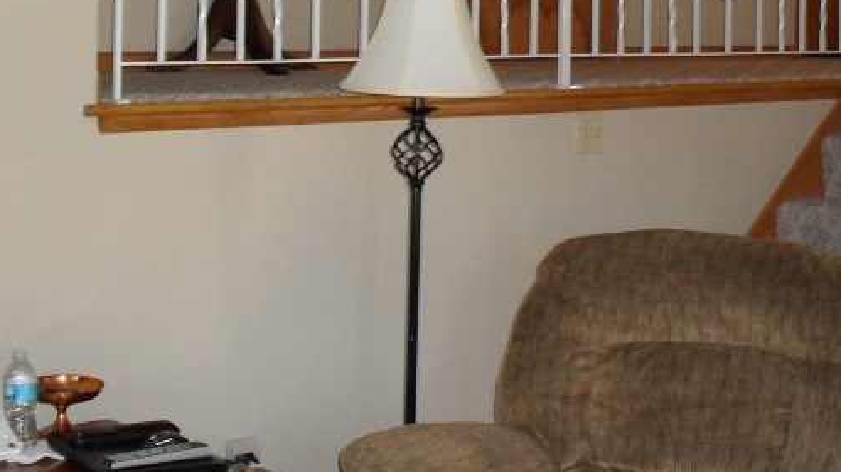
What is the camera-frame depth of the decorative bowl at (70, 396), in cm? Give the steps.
Edges: (38, 386), (105, 386)
Physical size across the line of sight ~ 13.9 cm
Apparent size = 105 - 38 = 67 px
Focal length ~ 1750 px
Distance = focal length * physical size / apparent size = 1750 * 13.9 / 67 = 363.1 cm
